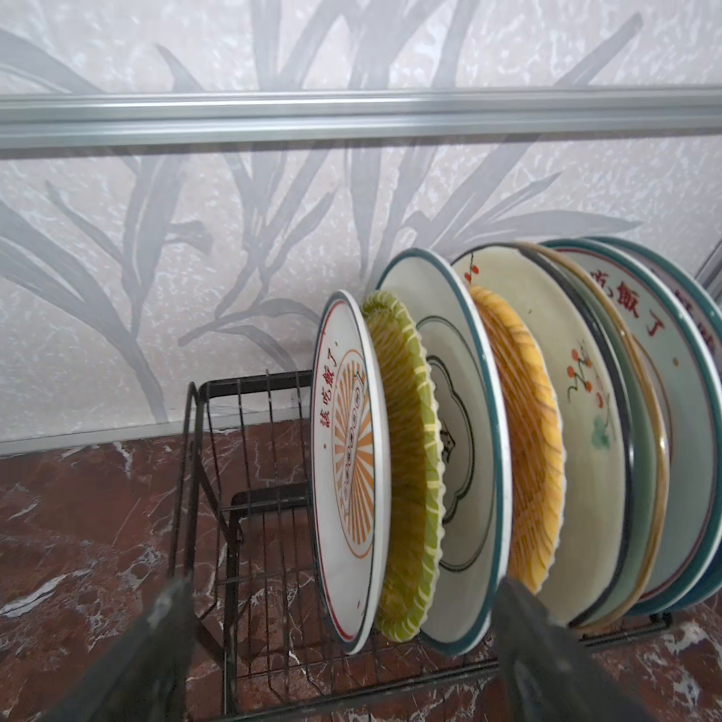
**Question:** From the woven-look yellow plate at <411, 407>, is the dish rack at <271, 665> down or up in the frame?
**Answer:** down

**Question:** If the dish rack at <271, 665> moves right, does it get farther from the gripper? (yes/no)
**Answer:** No

**Question:** Is the woven-look yellow plate at <411, 407> placed to the left of the hand? (yes/no)
**Answer:** No

**Question:** If the robot picked up the woven-look yellow plate at <411, 407> and carried it to the dish rack at <271, 665>, would that object end up farther from the camera or closer to it than where it started?
**Answer:** farther

